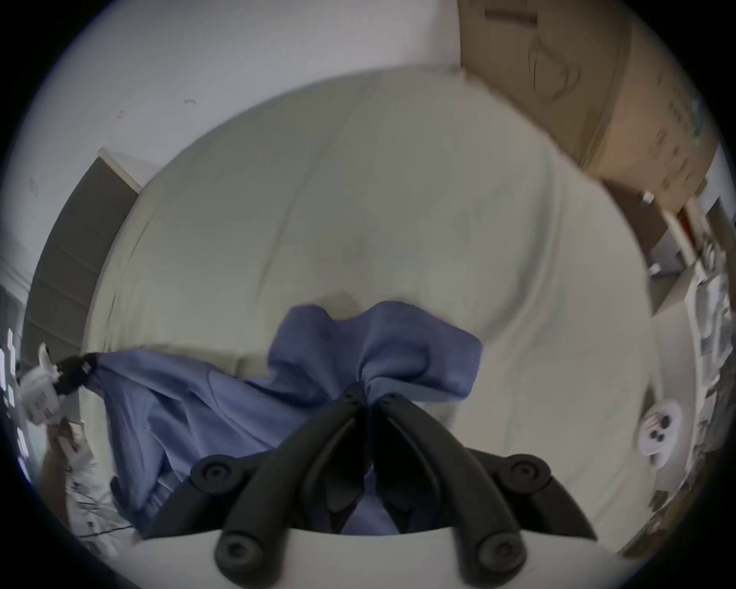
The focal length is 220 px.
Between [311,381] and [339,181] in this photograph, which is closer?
[311,381]

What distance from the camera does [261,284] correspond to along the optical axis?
18.0cm

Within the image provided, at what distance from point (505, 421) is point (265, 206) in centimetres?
30.2

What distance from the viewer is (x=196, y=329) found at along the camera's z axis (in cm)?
17.8

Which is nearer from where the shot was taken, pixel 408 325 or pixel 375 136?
pixel 408 325

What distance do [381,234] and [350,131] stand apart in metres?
0.197

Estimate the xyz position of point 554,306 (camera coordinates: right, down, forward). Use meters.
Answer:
(0.149, 0.010, 0.131)

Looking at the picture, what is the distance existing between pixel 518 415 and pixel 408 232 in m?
0.164

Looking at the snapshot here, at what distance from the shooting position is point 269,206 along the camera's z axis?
8.58 inches

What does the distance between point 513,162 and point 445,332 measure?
224 mm

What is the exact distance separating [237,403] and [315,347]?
0.082 metres

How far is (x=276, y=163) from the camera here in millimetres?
253

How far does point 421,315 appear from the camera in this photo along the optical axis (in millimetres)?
139

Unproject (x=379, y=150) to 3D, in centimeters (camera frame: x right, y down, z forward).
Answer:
(1.3, -17.0, 22.1)

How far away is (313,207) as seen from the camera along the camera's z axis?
7.96 inches

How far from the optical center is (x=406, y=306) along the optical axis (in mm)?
145

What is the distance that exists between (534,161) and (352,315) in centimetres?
29.0

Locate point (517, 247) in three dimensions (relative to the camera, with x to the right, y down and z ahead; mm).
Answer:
(126, -40, 153)

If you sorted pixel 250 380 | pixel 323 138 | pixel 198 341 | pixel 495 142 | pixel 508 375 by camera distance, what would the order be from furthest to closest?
pixel 323 138
pixel 495 142
pixel 198 341
pixel 250 380
pixel 508 375

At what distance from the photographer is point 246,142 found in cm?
32.5

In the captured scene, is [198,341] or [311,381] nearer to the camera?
[311,381]

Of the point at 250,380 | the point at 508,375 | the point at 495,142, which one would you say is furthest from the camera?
the point at 495,142

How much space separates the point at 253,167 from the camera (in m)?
0.266
